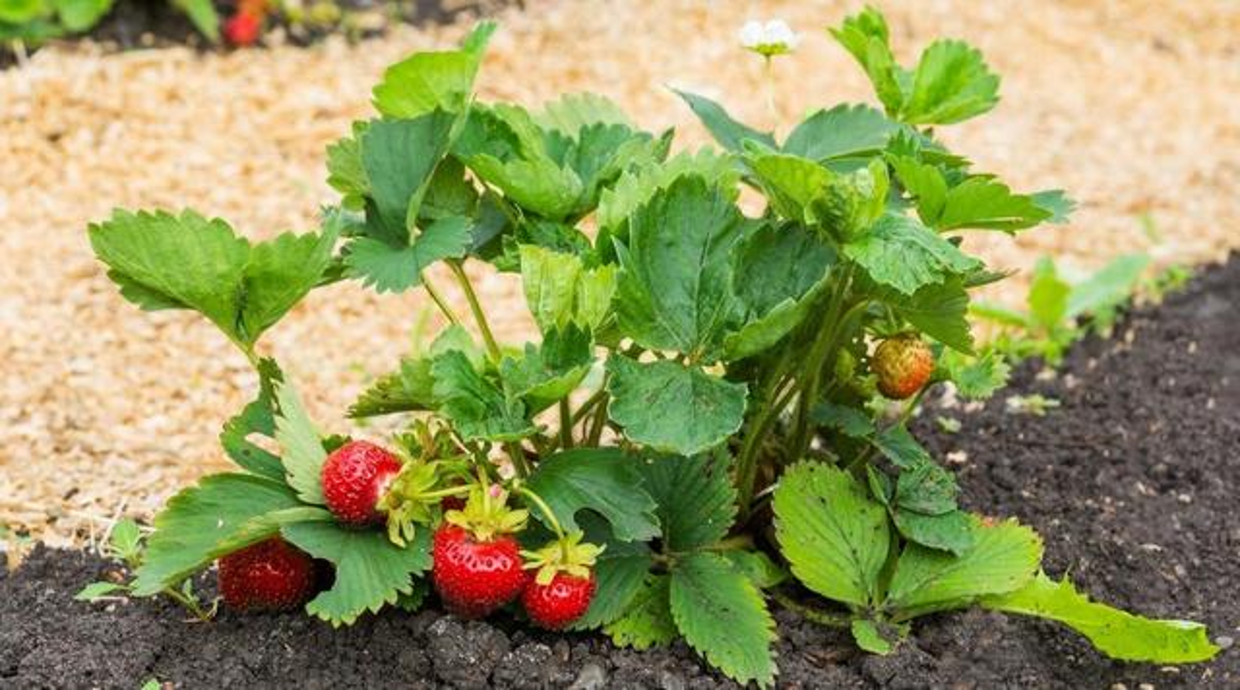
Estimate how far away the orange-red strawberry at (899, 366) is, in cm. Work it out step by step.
Opposite edges: (902, 332), (902, 400)
Actual size: about 2.4 cm
Size in pixels = 400 - 332 = 68 px
Focal length: about 3590 px
Distance = focal length * actual size / size in pixels = 3590 * 2.4 / 68 = 126.7 cm
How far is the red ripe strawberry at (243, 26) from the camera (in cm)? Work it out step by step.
Opposite edges: (223, 29), (261, 29)
Actual size: about 2.2 cm
Size in pixels = 261 - 223 = 38 px
Distance = focal length * actual size / size in pixels = 3590 * 2.2 / 38 = 207.8 cm
